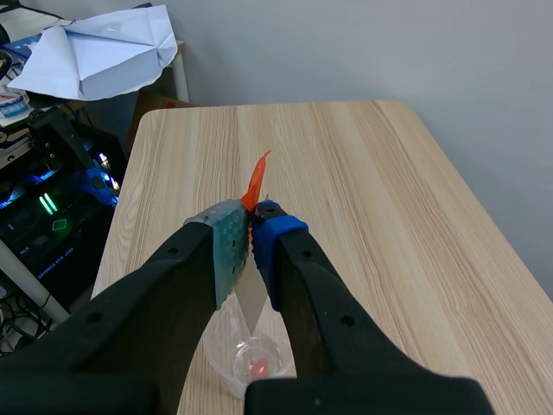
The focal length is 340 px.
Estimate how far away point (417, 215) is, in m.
0.54
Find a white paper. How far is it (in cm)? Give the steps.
Position in the image: (102, 56)
Opposite edges: (15, 78), (174, 39)
Apparent span = √((174 − 15)² + (78 − 39)²) = 164 px
True span ≈ 34.9 cm
Depth = focal length × true span / apparent span = 340 × 34.9 / 164 = 72.4 cm
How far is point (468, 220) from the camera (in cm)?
53.4
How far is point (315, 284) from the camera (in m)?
0.08
